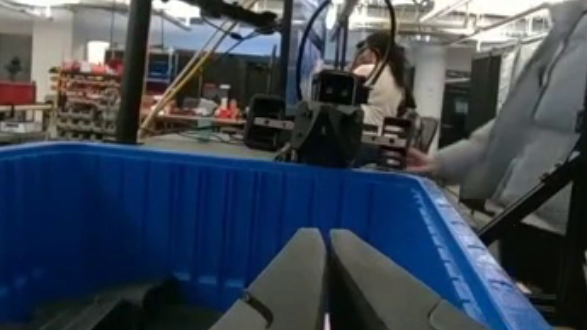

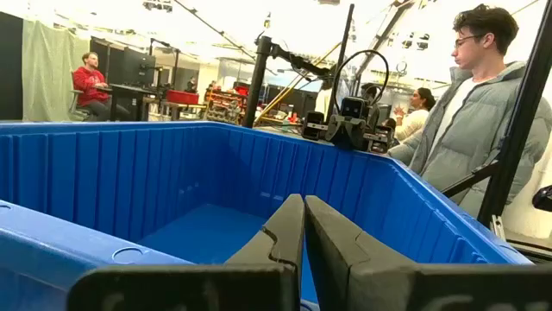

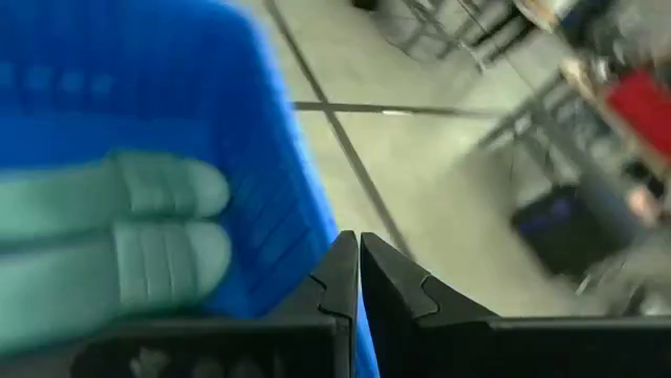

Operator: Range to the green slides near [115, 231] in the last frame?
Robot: 36.0 cm.
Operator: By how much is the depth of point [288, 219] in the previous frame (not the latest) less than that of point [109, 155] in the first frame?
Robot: 56.4 cm.
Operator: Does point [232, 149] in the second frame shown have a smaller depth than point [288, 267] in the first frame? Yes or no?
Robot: No.
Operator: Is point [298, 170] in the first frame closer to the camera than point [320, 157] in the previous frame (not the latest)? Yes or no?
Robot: No.
